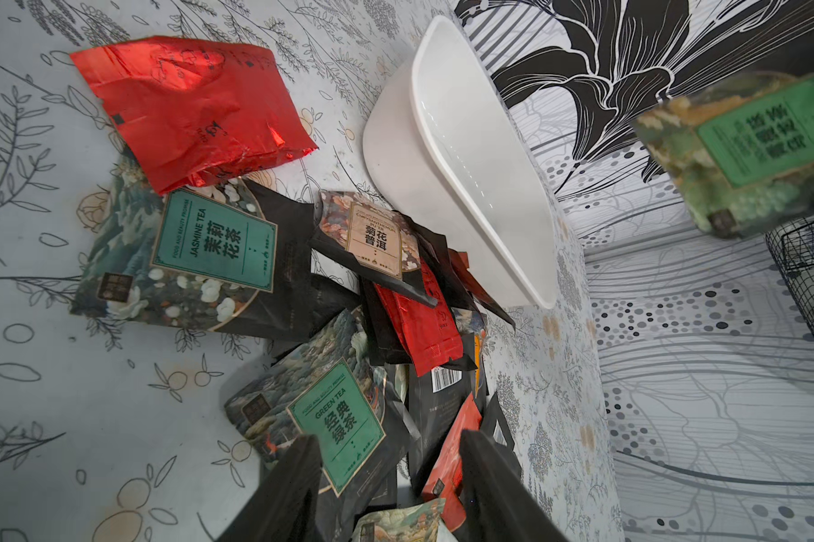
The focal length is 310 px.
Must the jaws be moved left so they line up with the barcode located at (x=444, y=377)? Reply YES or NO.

NO.

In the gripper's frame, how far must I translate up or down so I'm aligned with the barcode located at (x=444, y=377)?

Go 7.5 centimeters down.

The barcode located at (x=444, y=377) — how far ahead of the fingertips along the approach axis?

Roughly 10.3 centimeters ahead of the tips.

